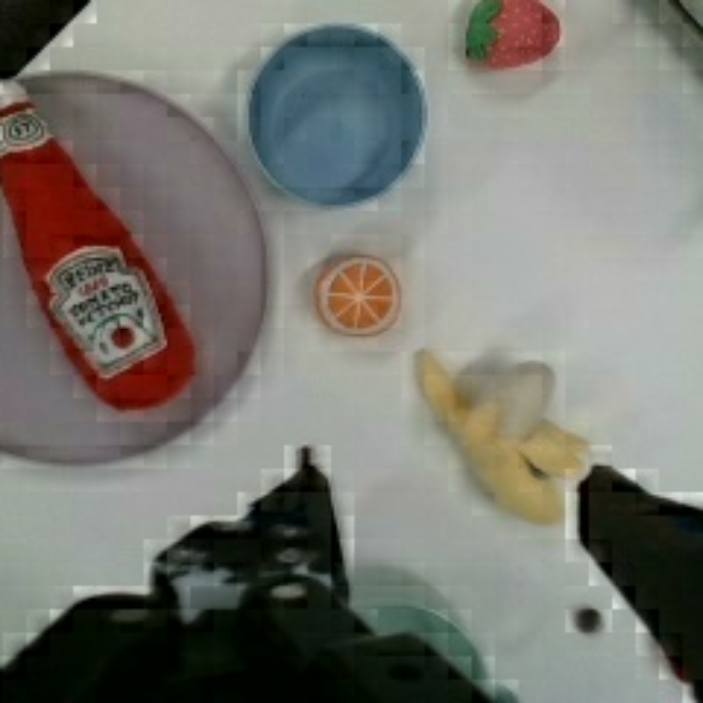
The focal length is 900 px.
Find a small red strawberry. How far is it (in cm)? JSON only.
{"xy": [511, 45], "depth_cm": 57.8}
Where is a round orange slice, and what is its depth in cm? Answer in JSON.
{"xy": [355, 285], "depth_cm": 57.9}
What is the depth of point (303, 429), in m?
0.582
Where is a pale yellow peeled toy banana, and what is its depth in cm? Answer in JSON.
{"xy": [499, 455], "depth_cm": 57.5}
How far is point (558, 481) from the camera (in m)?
0.583
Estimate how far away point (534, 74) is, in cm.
59.3
